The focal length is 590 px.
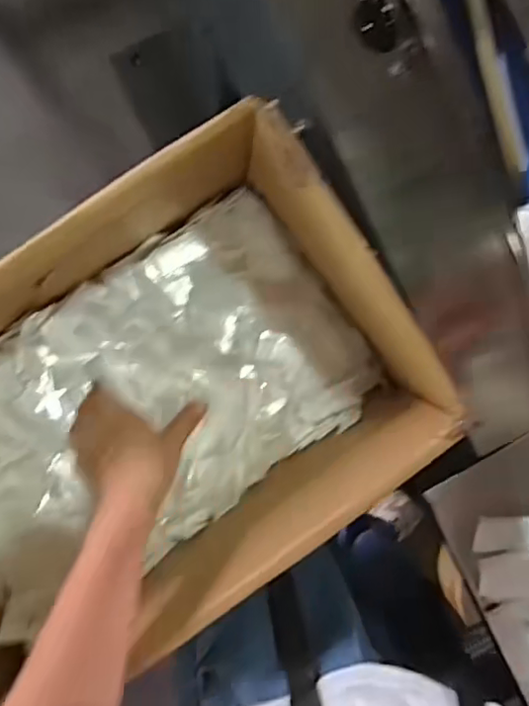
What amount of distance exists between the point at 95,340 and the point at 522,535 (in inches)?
18.25

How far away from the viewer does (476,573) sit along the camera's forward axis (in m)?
0.520

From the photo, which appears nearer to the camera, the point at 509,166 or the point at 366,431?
the point at 509,166

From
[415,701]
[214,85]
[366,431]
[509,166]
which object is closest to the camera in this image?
[415,701]

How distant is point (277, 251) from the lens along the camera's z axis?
634 millimetres

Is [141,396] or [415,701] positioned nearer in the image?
[415,701]

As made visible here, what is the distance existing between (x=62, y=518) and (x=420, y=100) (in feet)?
1.789

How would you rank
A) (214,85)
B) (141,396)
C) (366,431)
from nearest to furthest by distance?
1. (366,431)
2. (141,396)
3. (214,85)

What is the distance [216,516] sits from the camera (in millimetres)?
611

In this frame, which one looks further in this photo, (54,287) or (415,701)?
(54,287)

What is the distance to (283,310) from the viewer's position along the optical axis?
0.637 metres

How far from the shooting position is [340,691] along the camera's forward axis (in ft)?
1.423

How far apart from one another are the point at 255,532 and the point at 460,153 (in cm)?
38.6

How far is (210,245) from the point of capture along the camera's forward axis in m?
0.654

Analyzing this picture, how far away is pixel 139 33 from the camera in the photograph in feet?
3.567

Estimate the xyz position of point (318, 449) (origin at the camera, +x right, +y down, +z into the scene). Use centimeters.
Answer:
(5.8, 10.2, 61.5)

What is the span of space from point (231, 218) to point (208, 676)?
17.84 inches

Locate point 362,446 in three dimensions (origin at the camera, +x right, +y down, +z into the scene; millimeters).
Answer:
(93, 88, 547)

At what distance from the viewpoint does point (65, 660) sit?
1.238ft

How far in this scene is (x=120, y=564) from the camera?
0.421 meters

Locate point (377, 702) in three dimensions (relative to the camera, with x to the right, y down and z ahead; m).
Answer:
(0.083, 0.257, 0.424)

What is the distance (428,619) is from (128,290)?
1.568ft

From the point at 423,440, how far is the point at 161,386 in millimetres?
296
